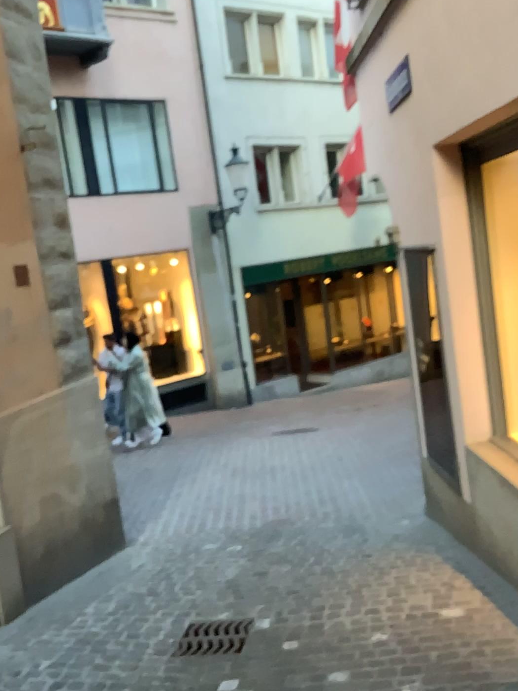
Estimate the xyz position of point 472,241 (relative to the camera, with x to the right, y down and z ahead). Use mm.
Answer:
(1239, -602, 4695)

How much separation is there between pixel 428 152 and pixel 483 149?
1.20 feet

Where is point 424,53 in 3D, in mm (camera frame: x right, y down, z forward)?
(894, -1579, 4369)

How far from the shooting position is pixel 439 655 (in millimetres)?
3447

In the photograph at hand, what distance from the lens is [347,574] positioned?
188 inches

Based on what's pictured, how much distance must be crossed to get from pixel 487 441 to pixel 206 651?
2.00m

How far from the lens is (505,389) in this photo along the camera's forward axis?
4.60m

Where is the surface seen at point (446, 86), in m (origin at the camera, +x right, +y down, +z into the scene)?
(0.93, -1.29, 4.02)

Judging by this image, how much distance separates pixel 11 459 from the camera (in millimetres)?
4848

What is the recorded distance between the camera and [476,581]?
4.36 metres

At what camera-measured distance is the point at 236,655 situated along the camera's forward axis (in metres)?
3.82

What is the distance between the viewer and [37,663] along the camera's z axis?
12.6 ft

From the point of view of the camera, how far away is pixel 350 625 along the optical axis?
156 inches

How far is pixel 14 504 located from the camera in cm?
483
